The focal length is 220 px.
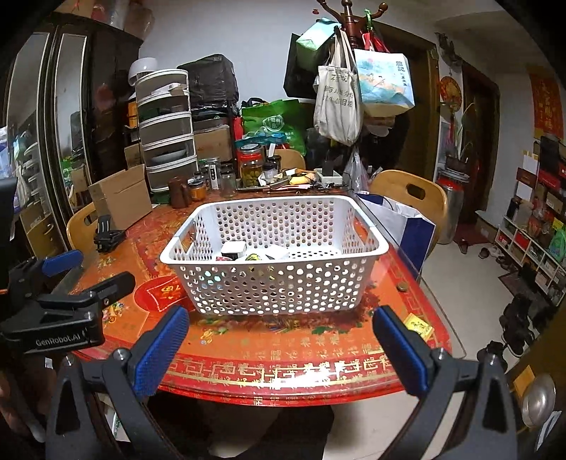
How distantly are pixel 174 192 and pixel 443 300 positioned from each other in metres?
1.719

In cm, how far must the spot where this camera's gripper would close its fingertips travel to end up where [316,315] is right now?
22.4

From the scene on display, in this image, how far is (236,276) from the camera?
0.263 meters

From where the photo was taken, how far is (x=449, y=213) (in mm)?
1706

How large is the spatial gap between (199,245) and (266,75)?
1.500m

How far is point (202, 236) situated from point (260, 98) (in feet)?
4.633

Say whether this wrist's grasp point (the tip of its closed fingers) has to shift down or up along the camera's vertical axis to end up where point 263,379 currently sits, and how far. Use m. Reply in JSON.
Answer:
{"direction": "down", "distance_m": 0.139}

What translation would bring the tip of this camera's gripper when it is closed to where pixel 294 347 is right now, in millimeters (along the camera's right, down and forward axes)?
(19, 110, 153)

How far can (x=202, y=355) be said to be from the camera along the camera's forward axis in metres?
0.273

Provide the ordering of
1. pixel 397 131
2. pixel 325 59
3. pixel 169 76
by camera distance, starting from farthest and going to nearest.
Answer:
pixel 397 131, pixel 325 59, pixel 169 76

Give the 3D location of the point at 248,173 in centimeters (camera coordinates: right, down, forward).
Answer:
(-13.2, -28.3, 84.8)

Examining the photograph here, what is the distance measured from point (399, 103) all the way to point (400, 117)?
1.274 feet

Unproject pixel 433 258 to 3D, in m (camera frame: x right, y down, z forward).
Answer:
(1.387, 0.132, 1.617)

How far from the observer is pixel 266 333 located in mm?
306

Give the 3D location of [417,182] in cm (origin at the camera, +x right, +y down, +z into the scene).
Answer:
(52.2, -23.5, 69.1)

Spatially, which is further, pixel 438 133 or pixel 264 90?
pixel 438 133

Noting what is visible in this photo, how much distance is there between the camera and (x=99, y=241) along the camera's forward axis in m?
0.502

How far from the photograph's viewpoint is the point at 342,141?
0.932 metres

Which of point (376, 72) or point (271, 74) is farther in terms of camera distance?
point (271, 74)

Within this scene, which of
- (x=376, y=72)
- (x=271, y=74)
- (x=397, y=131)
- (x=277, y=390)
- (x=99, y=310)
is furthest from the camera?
(x=271, y=74)

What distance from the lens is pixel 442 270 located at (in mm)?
1460

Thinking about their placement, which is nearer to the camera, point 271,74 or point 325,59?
point 325,59

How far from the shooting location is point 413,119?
1626 mm

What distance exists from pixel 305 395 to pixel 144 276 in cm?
41.8

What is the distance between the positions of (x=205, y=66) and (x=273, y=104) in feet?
1.662

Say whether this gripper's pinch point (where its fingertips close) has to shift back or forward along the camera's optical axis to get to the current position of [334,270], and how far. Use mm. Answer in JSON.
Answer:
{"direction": "forward", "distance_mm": 131}

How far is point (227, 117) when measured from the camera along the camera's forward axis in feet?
3.675
